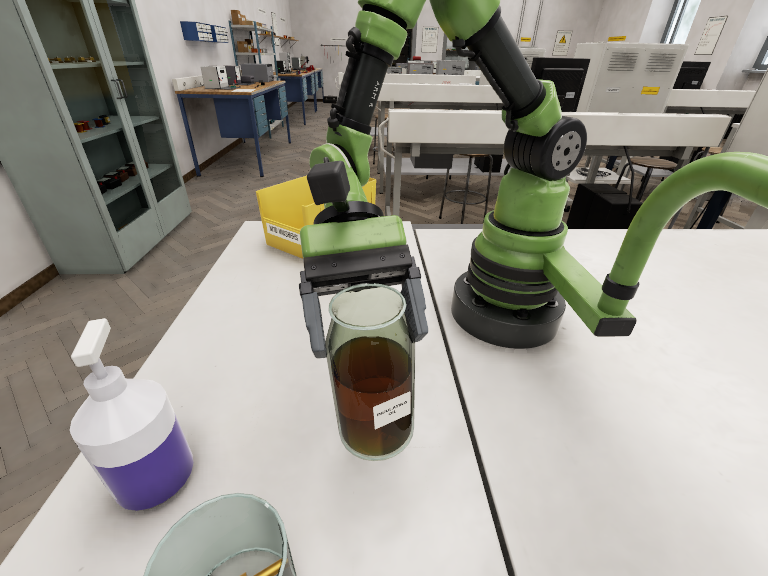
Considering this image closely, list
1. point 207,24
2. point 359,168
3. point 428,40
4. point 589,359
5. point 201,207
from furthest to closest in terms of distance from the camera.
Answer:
point 428,40 > point 207,24 > point 201,207 > point 589,359 > point 359,168

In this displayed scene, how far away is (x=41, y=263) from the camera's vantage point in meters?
2.318

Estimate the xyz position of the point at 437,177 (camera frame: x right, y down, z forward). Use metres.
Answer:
(0.662, -1.367, 4.565)

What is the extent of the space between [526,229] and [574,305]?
125 mm

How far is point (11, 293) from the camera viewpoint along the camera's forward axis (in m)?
2.108

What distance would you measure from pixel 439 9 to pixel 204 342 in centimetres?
51.9

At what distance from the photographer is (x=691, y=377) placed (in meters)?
0.518

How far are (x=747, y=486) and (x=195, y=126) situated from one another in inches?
208.68

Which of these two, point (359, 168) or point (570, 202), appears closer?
point (359, 168)

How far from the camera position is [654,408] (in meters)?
0.471

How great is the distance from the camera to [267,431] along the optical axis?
43.0 centimetres

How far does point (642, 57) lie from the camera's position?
3.010m

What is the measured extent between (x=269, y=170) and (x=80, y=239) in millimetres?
2677

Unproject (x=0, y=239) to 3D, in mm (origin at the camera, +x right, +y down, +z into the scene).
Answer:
(-2140, -271, 2059)

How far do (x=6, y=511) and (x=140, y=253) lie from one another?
177.7 centimetres

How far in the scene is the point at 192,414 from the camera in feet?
1.470

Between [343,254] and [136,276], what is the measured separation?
8.694 ft

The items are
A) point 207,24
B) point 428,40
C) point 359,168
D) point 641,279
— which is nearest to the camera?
point 359,168

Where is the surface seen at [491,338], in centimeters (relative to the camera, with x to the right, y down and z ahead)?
(16.4, 7.7, 56.3)

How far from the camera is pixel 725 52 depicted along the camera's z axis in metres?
6.835

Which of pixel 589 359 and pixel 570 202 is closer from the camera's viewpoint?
pixel 589 359

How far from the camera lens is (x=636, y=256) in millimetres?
355

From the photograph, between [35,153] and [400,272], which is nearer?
[400,272]
